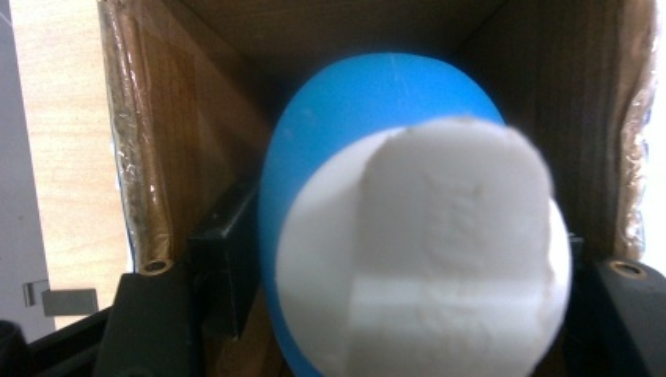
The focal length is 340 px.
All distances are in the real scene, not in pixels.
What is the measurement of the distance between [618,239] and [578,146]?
0.075 ft

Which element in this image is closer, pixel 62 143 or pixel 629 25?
pixel 629 25

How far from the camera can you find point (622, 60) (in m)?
0.063

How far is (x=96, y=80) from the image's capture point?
231 millimetres

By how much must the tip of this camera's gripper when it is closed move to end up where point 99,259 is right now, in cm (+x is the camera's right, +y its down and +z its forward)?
(-17.8, 4.5, 13.0)

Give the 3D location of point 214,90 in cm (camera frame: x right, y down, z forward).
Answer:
(-3.0, -2.5, 8.8)

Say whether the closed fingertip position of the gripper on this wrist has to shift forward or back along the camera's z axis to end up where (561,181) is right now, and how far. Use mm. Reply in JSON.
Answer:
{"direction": "back", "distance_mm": 34}

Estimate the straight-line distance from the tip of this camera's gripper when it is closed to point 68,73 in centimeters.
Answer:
24.1

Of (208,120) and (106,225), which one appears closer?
(208,120)

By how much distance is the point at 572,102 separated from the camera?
76mm

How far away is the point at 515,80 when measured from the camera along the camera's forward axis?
9.2cm

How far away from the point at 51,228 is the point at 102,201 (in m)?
0.045

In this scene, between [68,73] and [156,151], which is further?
[68,73]

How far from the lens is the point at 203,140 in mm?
84

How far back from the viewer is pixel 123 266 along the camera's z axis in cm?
24.2

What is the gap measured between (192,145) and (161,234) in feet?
0.089

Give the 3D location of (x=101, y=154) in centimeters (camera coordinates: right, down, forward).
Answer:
(-16.0, -2.3, 23.5)

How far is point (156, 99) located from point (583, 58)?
0.295ft

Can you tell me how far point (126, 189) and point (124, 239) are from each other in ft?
0.688

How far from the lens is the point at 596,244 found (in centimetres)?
6.6

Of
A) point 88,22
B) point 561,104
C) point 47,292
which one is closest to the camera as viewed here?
point 561,104

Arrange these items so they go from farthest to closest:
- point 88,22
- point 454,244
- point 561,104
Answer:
point 88,22
point 561,104
point 454,244

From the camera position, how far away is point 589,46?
0.230 feet

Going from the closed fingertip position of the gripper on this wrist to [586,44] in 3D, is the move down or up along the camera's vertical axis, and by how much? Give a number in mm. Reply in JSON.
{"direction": "up", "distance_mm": 37}

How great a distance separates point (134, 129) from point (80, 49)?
230mm

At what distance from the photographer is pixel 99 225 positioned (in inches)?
9.45

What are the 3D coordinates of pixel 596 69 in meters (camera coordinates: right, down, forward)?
(0.054, -0.024, 0.069)
